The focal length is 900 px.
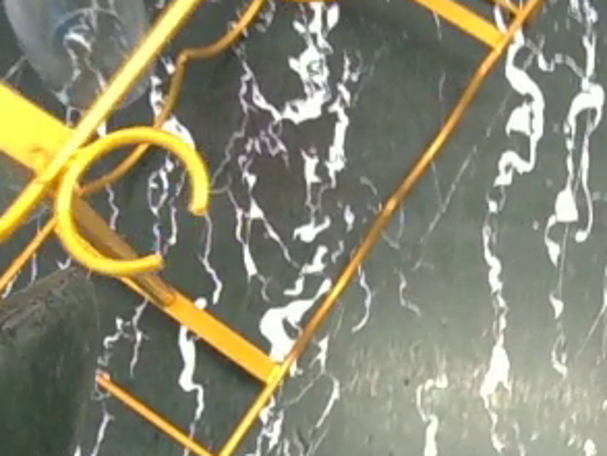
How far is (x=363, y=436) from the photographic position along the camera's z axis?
0.51 m

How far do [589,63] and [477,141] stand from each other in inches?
3.71

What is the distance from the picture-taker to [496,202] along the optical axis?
21.43 inches

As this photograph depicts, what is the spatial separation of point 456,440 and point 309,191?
17.0 cm

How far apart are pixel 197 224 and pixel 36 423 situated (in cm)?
41.9

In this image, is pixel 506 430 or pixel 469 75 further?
pixel 469 75

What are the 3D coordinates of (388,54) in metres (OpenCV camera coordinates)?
(0.056, -0.111, 0.570)

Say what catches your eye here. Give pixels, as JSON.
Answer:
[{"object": "wine glass rack", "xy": [146, 59]}]

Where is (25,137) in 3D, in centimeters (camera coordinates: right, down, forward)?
(-6.2, -2.0, 20.6)

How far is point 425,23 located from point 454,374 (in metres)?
0.22

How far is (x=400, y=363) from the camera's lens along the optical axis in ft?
1.71

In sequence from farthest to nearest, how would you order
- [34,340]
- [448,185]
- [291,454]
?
[448,185], [291,454], [34,340]

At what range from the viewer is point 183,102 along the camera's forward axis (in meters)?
0.56

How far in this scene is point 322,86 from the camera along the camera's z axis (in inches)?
22.24

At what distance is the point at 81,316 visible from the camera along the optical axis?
0.15m

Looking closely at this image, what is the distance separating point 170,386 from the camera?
1.711 ft

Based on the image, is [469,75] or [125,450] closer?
[125,450]

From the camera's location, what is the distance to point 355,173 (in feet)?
1.81
